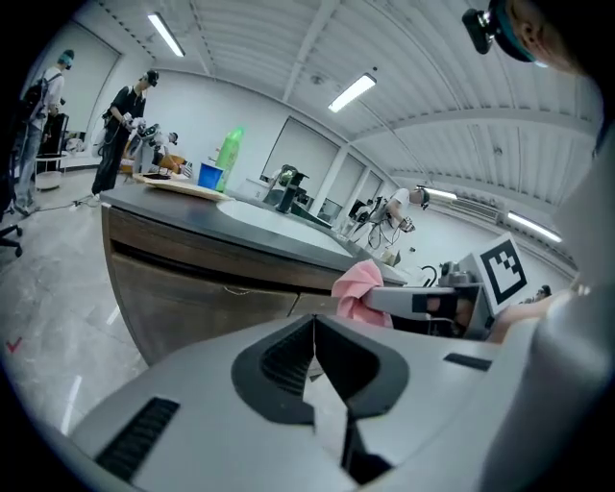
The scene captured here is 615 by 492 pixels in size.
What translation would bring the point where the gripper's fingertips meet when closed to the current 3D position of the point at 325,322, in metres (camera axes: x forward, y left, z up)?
(-0.014, -0.003, -0.001)

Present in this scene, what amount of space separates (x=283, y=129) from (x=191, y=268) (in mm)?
3979

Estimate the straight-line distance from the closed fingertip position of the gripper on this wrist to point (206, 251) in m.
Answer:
0.188

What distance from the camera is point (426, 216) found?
3.951 m

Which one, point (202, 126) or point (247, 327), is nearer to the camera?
point (247, 327)

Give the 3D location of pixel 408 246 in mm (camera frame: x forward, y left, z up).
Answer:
(4361, -3329, -20)

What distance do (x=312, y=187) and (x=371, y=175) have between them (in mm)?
1950

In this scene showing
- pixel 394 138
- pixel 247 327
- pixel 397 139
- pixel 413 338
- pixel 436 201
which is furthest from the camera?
pixel 436 201

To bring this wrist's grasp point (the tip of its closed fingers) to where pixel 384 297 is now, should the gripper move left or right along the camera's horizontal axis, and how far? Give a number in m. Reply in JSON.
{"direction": "right", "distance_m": 0.075}

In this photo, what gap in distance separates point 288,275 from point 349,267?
5.43 inches

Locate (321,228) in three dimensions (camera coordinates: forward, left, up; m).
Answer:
(0.722, -0.058, 0.088)

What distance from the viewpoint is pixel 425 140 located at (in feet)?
6.406

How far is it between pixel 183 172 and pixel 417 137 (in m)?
4.613

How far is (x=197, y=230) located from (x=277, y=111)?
4015mm

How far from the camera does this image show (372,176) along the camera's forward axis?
4.099m

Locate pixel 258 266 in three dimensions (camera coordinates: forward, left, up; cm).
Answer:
(23.4, 8.6, -3.5)

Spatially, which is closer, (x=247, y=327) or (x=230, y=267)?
(x=230, y=267)

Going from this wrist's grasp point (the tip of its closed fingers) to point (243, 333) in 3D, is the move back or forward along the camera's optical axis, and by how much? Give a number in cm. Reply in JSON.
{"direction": "back", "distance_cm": 3.8}

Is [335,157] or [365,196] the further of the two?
[365,196]

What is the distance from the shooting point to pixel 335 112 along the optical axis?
2.537 metres

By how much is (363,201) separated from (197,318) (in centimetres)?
480.4

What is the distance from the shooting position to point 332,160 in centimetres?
363.8

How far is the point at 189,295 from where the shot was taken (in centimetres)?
21.0

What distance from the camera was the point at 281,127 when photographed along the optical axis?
2.856m

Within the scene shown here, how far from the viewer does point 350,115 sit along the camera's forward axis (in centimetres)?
244.7

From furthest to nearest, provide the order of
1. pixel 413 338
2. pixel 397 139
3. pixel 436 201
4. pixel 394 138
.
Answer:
pixel 436 201 → pixel 394 138 → pixel 397 139 → pixel 413 338

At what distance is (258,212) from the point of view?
45.2 centimetres
